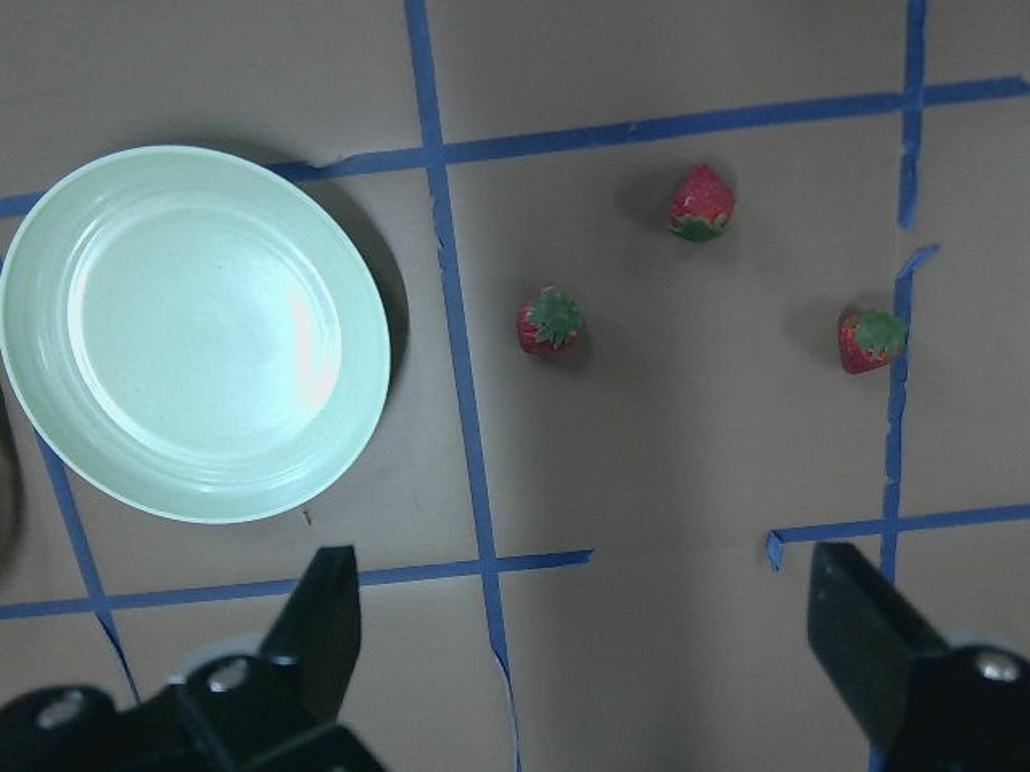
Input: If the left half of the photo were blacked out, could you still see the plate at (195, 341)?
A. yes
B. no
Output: B.
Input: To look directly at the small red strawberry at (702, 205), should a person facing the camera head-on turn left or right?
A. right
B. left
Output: B.
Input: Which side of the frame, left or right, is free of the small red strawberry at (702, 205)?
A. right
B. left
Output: B.
